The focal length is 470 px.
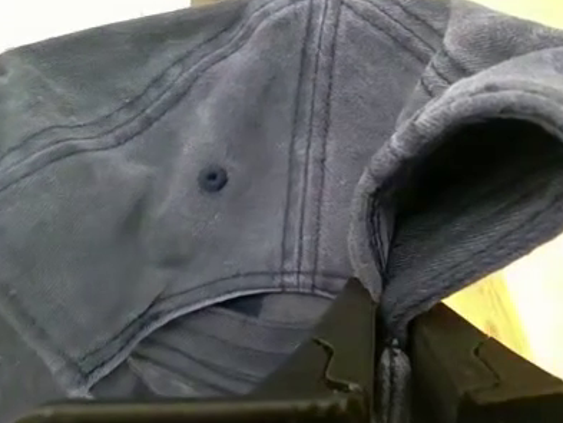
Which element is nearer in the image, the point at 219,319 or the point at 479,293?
the point at 219,319

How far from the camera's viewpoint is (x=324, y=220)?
146 mm

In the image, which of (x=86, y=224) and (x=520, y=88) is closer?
(x=520, y=88)

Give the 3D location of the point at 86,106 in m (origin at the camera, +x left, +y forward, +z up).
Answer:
(0.062, 0.159, 0.034)

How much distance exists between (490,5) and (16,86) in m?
0.371

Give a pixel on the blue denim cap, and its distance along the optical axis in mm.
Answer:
(222, 174), 155 mm

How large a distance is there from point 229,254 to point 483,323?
20.0 centimetres

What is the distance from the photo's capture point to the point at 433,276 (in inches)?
3.44

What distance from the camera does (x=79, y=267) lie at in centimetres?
15.5

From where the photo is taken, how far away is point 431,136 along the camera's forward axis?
0.081 m

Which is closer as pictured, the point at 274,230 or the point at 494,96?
the point at 494,96

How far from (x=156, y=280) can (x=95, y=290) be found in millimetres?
18

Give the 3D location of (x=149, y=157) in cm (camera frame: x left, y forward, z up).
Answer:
(4.2, 15.9, 1.8)

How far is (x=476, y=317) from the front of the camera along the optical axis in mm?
287

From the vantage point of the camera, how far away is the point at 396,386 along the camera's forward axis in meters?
0.085

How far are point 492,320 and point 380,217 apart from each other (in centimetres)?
22.3

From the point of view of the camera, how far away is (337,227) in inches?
5.69

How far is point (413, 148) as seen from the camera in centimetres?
8.3
